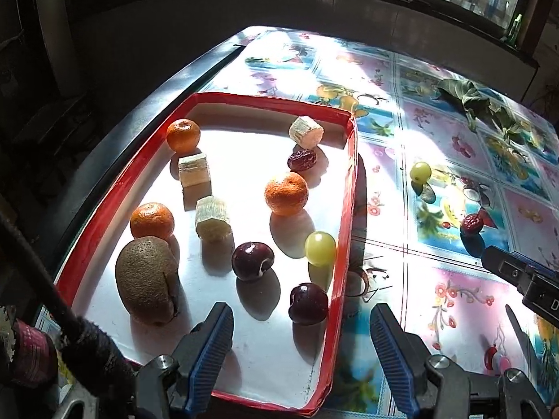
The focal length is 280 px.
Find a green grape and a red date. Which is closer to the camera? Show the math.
Green grape: at (320, 246), depth ~ 19.7 cm
Red date: at (300, 159), depth ~ 25.1 cm
Comparison: 19.7 < 25.1
Answer: green grape
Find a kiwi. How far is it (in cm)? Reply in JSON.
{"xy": [146, 265], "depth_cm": 15.2}
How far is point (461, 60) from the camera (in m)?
0.978
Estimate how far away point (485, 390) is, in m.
0.063
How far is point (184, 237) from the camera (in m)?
0.211
